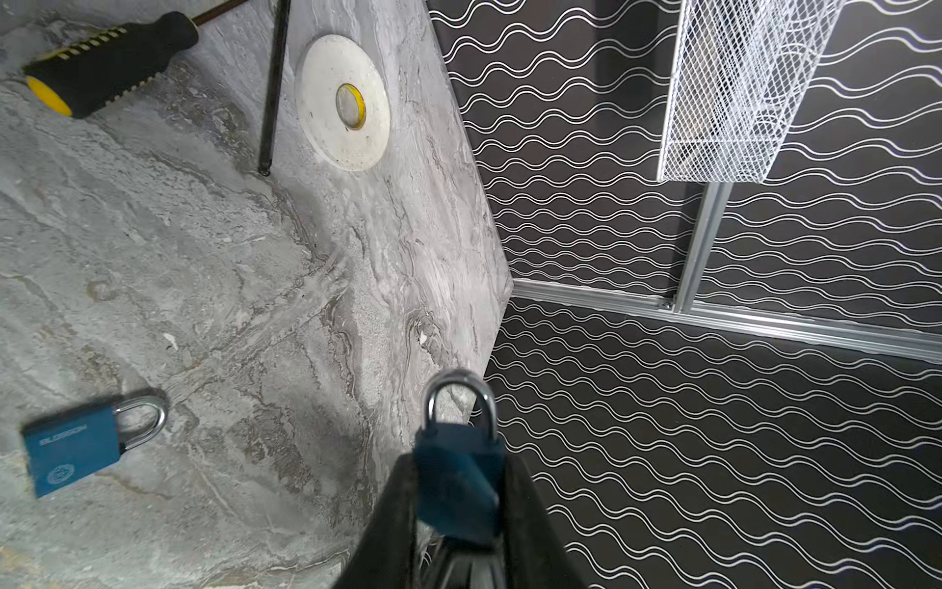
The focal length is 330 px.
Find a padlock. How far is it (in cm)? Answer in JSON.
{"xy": [73, 444], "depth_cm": 19.2}
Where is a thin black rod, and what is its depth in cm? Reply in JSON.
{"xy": [270, 121], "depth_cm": 27.9}
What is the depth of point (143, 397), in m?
0.22
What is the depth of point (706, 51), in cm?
31.0
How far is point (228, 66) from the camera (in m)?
0.25
